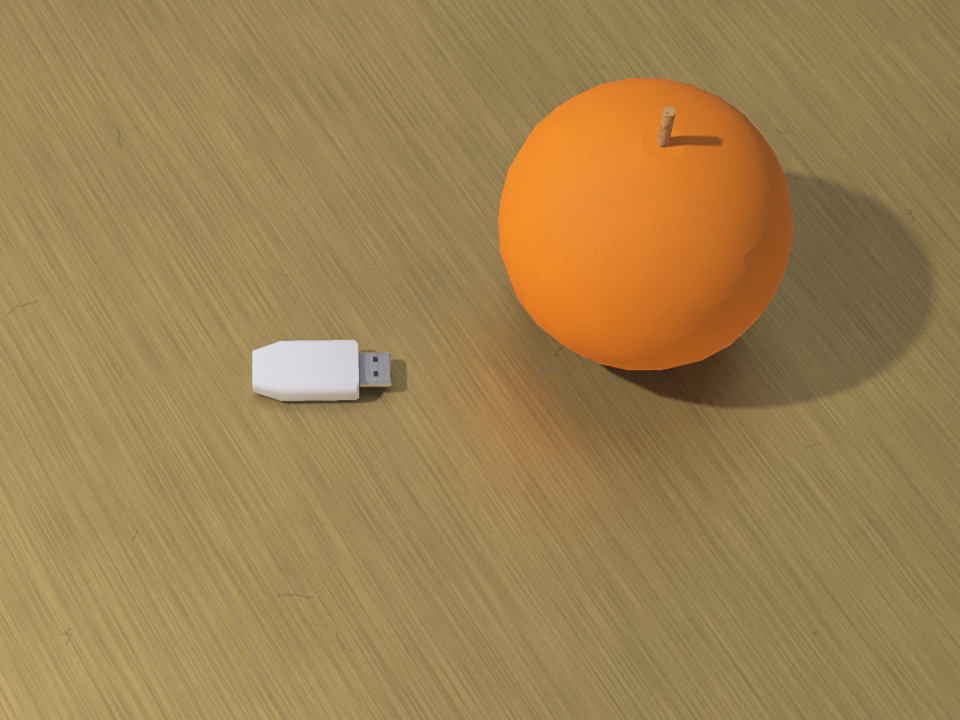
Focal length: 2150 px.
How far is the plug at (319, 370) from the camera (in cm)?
46.7
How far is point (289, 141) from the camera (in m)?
0.50
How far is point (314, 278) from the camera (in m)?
0.48
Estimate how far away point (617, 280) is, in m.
0.43
